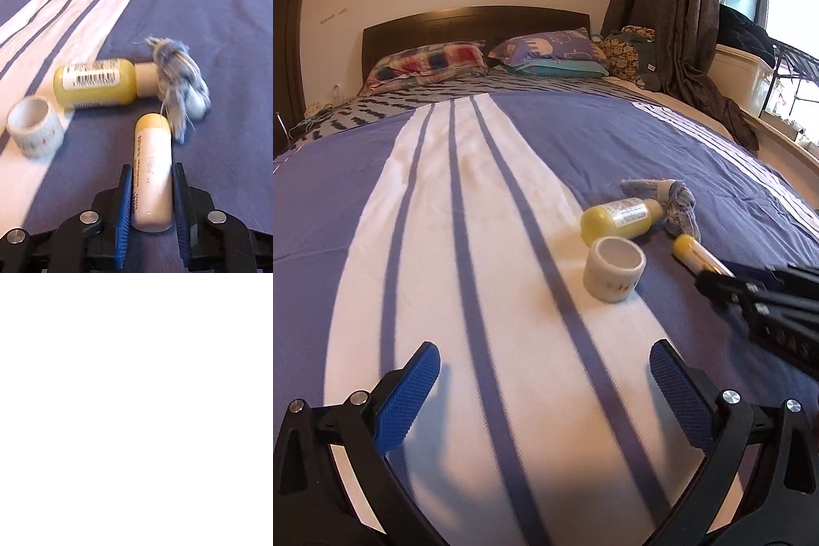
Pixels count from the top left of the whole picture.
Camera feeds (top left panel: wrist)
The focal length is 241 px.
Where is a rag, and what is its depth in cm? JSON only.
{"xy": [182, 84], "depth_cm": 13.4}
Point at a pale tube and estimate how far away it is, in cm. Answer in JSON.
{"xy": [152, 170], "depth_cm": 11.1}
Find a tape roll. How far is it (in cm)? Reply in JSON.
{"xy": [35, 127], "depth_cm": 12.3}
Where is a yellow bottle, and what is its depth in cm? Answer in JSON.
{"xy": [94, 82], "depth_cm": 15.0}
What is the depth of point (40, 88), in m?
0.183
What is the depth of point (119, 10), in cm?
26.5
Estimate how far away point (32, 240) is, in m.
0.066
